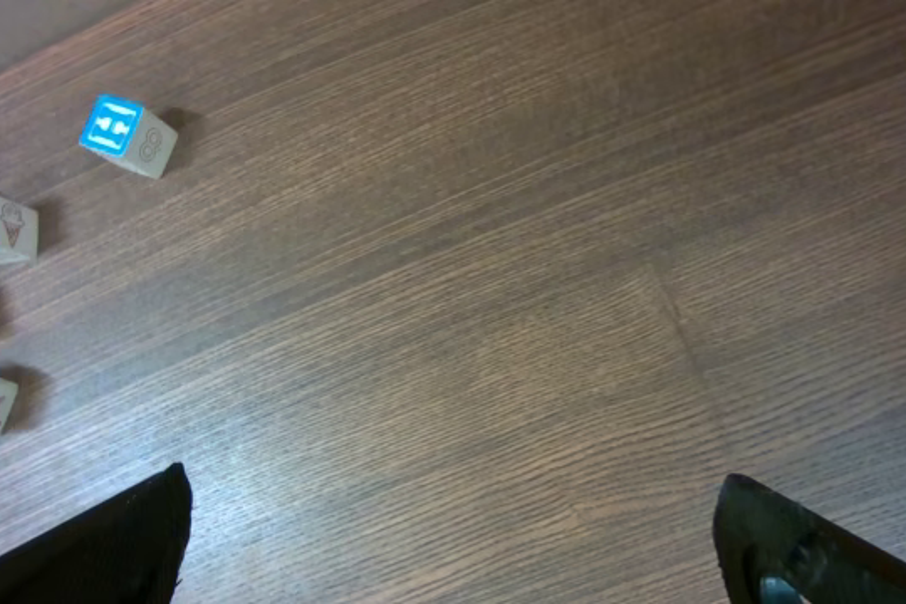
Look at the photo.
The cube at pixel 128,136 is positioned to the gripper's left.
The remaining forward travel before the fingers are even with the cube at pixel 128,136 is twenty-two centimetres.
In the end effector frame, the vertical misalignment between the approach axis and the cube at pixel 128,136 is three centimetres up.
